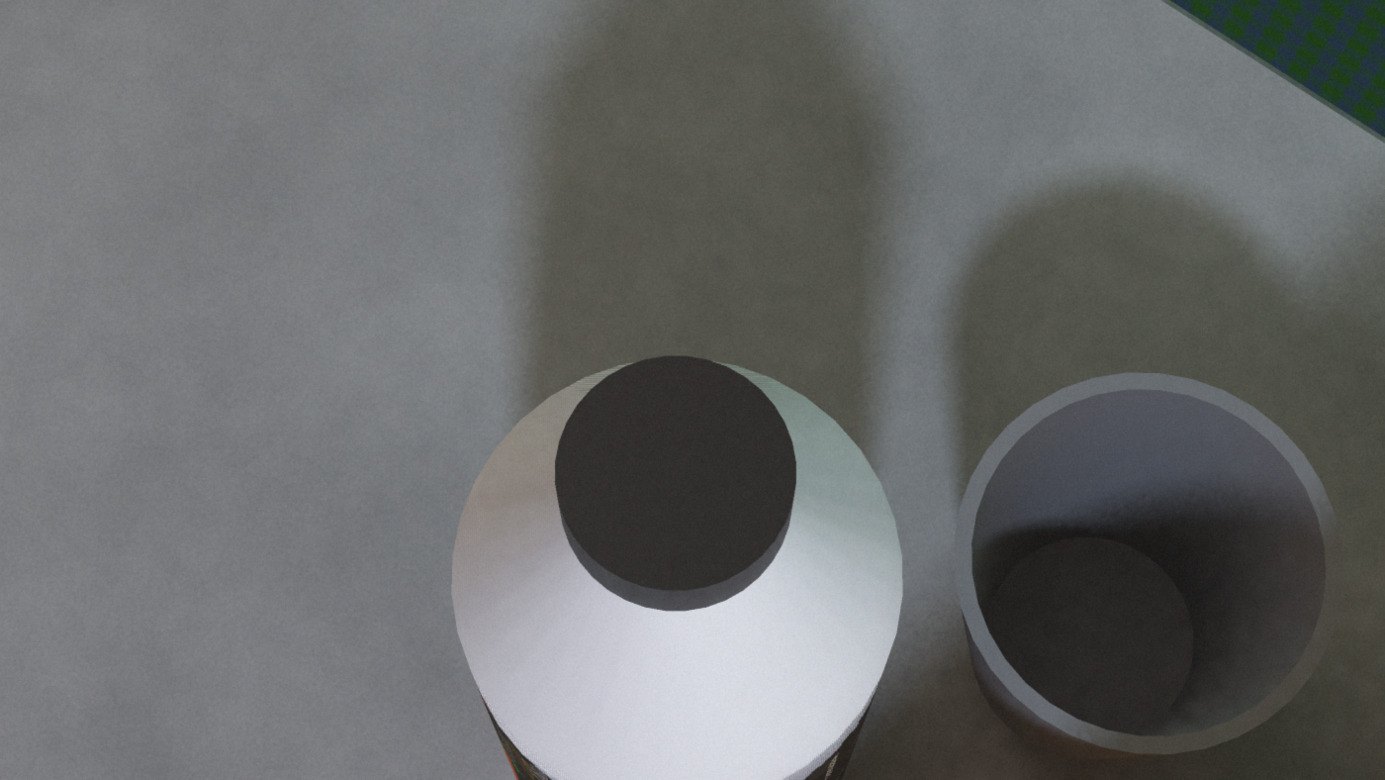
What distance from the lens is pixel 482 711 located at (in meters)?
0.55

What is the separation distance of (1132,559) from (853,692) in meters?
0.17

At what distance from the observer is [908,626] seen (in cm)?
55.8

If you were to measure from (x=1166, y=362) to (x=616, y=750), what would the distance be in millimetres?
212

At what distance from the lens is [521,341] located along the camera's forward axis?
1.879 ft

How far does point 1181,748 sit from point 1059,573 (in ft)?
0.28

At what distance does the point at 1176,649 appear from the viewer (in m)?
0.55

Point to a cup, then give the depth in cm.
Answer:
(1144,568), 55.7 cm

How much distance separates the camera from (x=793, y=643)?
1.270ft

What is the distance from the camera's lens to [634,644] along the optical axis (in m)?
0.38

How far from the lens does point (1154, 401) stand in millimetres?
495

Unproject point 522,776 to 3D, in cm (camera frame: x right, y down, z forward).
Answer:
(-2.8, 6.4, 47.1)

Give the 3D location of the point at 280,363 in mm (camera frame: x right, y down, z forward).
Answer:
(-83, -5, 572)

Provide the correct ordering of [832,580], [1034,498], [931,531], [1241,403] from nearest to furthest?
[832,580], [1241,403], [1034,498], [931,531]

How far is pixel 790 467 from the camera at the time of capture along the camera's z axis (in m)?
0.35

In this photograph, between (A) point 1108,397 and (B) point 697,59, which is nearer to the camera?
(A) point 1108,397

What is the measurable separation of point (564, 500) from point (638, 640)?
0.108 ft

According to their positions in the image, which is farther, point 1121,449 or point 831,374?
point 831,374
